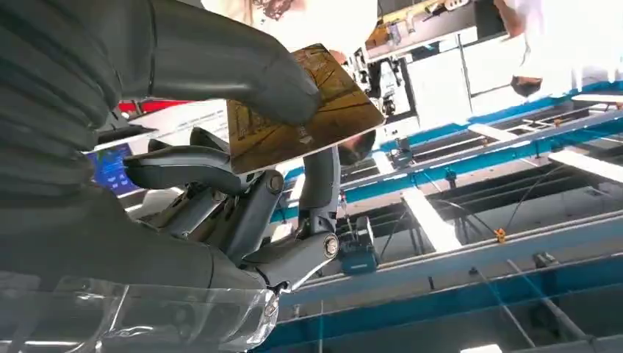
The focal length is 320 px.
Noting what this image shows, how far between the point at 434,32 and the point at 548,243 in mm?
1905

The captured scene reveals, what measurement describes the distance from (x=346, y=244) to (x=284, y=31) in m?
1.88

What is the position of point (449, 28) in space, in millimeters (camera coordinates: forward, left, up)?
(2638, -1157, 1259)

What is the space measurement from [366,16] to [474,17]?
2257 millimetres

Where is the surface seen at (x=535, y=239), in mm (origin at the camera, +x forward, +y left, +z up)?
(2357, -1679, -453)

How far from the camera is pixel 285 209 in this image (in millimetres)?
5444

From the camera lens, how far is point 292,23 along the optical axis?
790 mm

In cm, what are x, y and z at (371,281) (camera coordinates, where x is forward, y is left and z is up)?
(251.4, -47.3, -81.1)

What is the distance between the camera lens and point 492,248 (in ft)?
7.84

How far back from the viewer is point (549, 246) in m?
2.36

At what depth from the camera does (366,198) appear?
5.00 meters

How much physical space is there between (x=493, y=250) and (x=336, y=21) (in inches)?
89.28

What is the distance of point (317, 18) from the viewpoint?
78.5cm

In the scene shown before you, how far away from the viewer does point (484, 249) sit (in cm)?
239.7

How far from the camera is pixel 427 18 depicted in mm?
2657

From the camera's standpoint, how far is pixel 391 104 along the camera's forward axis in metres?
4.52

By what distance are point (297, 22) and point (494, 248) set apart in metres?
2.32
